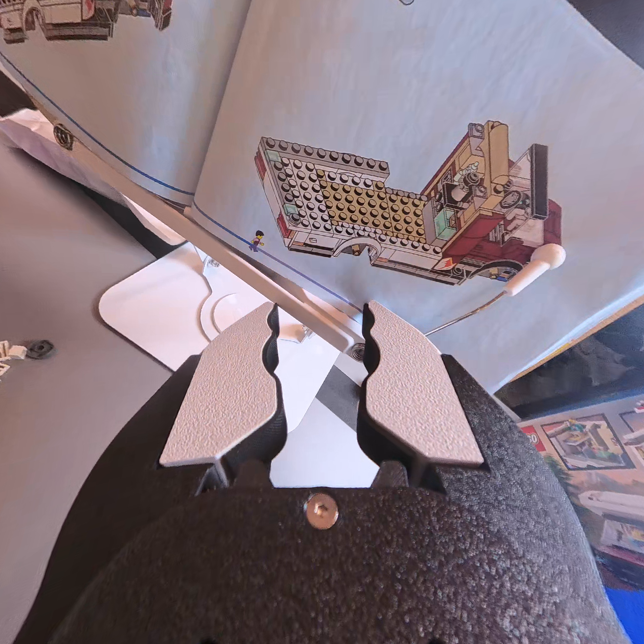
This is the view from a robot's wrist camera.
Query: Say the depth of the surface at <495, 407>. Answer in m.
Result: 0.074
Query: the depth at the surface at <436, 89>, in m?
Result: 0.089
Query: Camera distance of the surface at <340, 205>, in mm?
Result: 114
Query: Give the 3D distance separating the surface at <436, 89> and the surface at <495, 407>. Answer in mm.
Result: 102
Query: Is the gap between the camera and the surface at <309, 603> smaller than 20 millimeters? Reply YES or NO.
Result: NO.
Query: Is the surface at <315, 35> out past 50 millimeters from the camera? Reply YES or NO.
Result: YES.
